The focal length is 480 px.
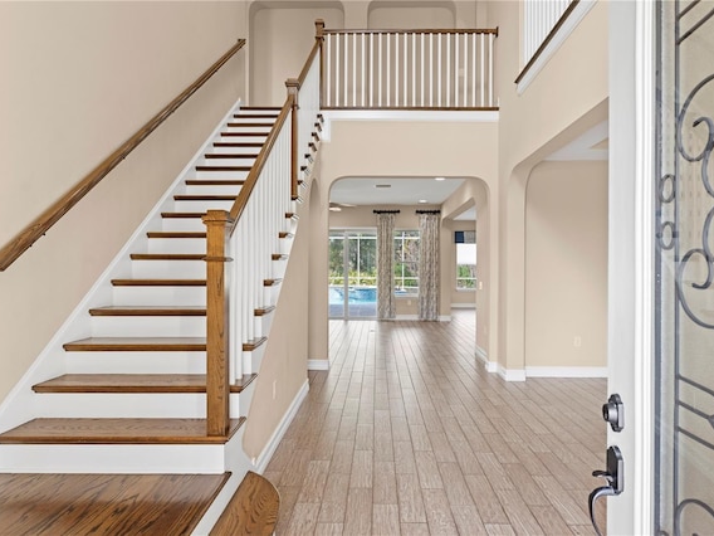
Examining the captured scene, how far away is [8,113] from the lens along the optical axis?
223 cm

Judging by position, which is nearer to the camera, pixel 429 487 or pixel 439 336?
pixel 429 487

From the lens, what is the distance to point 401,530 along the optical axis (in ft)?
7.95

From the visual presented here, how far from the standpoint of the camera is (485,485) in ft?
9.54

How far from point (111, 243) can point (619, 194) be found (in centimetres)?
312

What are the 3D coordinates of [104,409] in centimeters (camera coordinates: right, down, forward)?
(-123, 69, 241)

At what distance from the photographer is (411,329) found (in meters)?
10.6

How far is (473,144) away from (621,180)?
17.3 ft

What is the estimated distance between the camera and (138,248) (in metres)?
3.59

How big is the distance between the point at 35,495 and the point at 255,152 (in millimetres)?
3673

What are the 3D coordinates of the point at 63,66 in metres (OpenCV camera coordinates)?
(-1.59, -1.09, 2.67)

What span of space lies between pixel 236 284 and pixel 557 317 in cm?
460

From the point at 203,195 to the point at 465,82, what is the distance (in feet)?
12.1

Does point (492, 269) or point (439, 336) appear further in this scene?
point (439, 336)

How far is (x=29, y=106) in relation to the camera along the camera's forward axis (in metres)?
2.38

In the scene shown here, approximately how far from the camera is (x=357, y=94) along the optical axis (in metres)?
7.23

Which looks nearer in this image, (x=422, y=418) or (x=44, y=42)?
(x=44, y=42)

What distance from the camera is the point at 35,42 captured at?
2432 millimetres

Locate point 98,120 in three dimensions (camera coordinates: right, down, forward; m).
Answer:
(-1.58, -0.91, 3.02)

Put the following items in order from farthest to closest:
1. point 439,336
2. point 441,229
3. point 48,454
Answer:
point 441,229 → point 439,336 → point 48,454

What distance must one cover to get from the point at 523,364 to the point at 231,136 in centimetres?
421

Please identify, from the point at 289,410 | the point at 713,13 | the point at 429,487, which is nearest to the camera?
the point at 713,13

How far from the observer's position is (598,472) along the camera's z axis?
105cm
